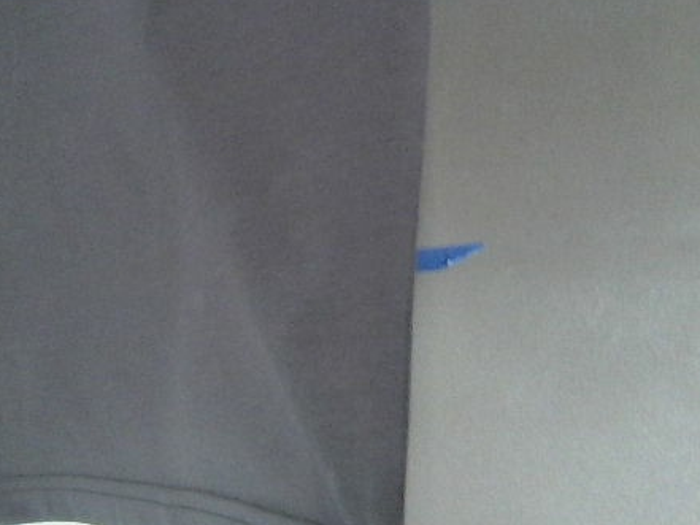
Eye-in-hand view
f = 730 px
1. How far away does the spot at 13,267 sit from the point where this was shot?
roughly 33.2cm
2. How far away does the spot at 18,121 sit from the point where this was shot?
roughly 32.4cm
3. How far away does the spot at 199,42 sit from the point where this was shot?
roughly 30.2cm
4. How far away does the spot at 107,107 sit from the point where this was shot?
roughly 31.5cm
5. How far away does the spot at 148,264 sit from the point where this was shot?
roughly 32.2cm
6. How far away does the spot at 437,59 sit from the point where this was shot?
roughly 28.4cm
